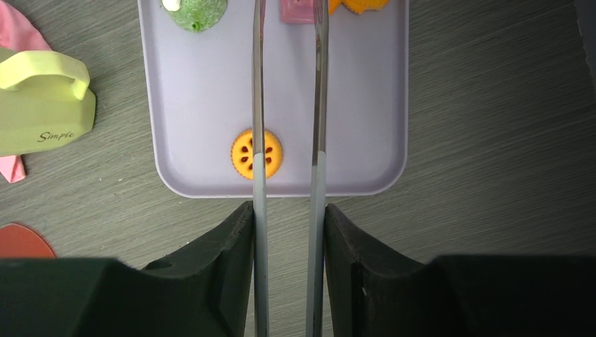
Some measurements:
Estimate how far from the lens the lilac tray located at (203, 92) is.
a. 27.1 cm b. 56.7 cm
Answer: a.
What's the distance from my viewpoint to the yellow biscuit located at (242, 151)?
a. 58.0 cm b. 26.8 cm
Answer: b.
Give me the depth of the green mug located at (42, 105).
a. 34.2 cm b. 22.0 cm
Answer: b.
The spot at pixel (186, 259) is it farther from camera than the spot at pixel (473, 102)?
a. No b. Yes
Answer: a.
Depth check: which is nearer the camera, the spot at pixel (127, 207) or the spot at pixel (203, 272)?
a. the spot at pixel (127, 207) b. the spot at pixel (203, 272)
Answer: b.
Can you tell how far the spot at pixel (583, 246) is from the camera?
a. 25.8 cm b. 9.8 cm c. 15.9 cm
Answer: a.
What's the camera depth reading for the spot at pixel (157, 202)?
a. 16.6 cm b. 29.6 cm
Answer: b.
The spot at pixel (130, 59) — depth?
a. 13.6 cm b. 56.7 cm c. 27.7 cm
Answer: c.
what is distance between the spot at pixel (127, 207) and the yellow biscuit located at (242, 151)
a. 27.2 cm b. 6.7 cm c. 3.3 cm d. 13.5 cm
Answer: d.
